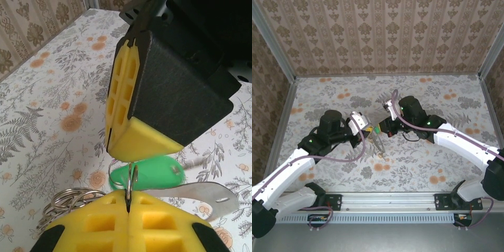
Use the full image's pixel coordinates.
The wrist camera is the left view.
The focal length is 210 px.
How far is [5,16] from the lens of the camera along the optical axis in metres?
0.544

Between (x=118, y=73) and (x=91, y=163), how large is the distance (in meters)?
0.273

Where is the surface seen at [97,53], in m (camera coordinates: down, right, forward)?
(-0.203, -0.080, 0.573)

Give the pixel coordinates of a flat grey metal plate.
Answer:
[207,195]

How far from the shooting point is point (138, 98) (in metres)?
0.089

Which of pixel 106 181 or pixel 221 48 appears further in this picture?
pixel 106 181

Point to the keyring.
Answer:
(131, 181)

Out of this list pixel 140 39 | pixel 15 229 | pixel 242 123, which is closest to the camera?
pixel 140 39

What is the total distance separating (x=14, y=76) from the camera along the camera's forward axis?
55.4cm

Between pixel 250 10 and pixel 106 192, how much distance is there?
308mm

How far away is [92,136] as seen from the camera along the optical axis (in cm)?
40.0

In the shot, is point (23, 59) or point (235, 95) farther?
point (23, 59)

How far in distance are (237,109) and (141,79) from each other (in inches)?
14.95

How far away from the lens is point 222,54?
99mm

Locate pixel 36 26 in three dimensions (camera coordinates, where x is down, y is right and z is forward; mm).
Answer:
(-313, -281, 636)

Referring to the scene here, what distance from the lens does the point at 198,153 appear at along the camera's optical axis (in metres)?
0.354

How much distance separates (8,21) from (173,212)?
671mm

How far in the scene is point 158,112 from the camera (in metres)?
0.094

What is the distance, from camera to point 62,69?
546 millimetres
